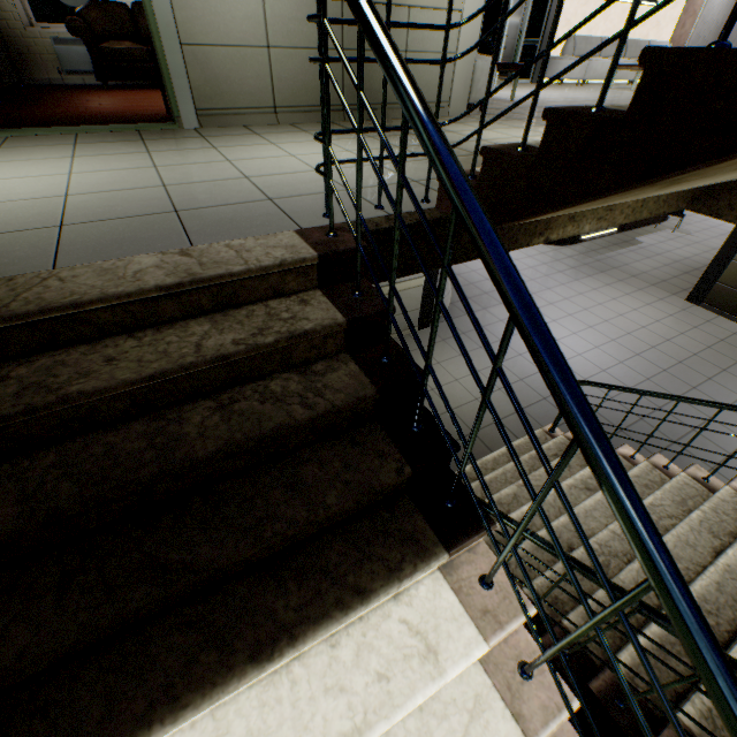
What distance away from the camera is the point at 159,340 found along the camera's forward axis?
4.52 ft

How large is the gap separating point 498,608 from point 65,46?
31.6ft

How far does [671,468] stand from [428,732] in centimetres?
408

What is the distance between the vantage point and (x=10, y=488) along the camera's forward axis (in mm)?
1099

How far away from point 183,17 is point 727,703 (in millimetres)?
5078

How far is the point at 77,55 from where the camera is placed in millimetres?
6273

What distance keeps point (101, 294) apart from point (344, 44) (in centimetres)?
422

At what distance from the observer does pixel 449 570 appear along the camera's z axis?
1.46 meters

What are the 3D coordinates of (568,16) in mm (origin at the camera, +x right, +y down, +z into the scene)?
(5553, -9778, 10242)

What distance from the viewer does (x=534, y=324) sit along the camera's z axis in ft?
2.75

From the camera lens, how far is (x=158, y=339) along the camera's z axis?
4.53 feet

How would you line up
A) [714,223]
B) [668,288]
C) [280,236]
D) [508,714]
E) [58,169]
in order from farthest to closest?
[714,223] > [668,288] > [58,169] > [280,236] > [508,714]

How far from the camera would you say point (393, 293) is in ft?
4.50

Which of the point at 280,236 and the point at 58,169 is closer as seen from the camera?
the point at 280,236

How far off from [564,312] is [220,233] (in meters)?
7.94

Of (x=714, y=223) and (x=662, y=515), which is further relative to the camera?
(x=714, y=223)

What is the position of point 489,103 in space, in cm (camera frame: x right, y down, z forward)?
(212, -463, 642)

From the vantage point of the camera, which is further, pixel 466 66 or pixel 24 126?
pixel 466 66

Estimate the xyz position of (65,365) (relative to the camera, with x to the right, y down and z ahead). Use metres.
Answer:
(-1.03, -0.01, 1.26)

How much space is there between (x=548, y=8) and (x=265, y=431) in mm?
14092

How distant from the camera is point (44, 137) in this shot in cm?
318

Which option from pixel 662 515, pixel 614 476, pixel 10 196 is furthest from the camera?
pixel 662 515

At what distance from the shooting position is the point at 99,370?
1.24m
